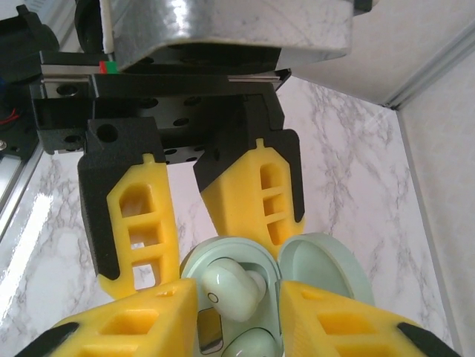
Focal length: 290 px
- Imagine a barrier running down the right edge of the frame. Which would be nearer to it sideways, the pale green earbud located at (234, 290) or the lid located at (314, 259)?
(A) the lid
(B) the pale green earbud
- A
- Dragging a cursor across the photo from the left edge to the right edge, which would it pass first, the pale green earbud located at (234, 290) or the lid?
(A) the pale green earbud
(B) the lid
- A
